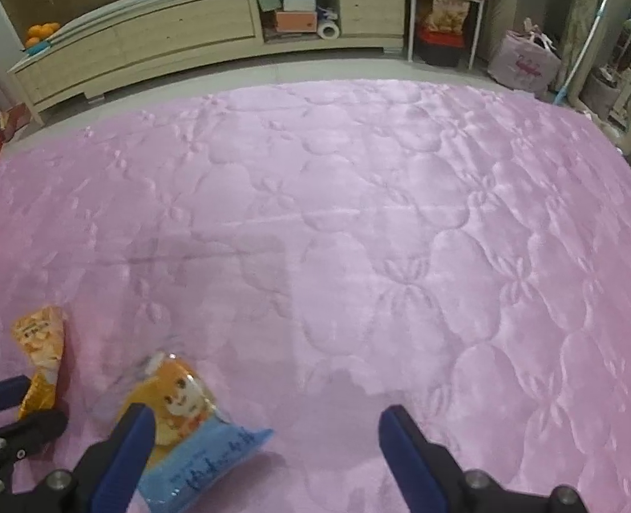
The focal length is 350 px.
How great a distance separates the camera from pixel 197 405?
0.125 meters

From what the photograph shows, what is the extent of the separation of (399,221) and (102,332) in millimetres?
189

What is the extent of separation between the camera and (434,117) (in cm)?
28.0

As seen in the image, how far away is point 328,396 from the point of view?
153 millimetres

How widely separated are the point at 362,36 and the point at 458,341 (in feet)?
4.652

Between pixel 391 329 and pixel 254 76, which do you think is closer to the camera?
pixel 391 329

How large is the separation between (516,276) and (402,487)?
0.505 feet

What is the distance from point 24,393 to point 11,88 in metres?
2.128

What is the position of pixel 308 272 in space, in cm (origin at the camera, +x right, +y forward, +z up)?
(-0.4, 19.1, -0.9)

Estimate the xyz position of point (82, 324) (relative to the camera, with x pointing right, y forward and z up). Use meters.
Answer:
(-0.140, 0.174, -0.037)

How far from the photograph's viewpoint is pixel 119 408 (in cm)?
13.8

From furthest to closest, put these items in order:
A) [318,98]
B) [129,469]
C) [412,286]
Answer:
[318,98], [412,286], [129,469]

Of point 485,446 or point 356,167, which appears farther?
point 356,167

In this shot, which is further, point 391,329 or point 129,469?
point 391,329

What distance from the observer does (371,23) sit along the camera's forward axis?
3.824 feet

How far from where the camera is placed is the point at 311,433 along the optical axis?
5.60 inches

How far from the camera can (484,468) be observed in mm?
130

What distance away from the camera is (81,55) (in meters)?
1.022

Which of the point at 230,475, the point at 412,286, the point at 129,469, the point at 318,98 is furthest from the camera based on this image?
the point at 318,98

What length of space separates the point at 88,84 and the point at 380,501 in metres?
1.660

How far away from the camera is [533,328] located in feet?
0.559

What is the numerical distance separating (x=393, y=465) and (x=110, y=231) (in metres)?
0.224

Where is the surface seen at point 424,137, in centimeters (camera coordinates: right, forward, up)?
(8.9, 26.2, 9.7)
